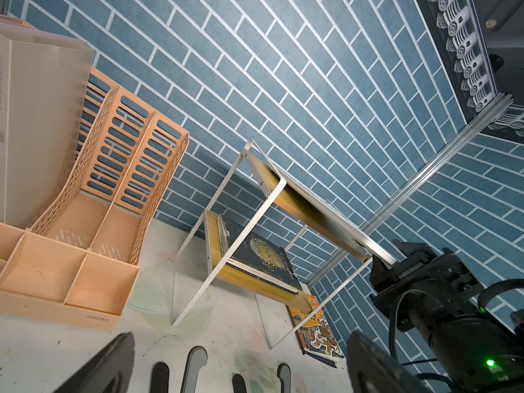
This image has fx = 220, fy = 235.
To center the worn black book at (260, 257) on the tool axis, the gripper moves 4 cm right and 23 cm down.
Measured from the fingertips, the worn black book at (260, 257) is 40 cm away.
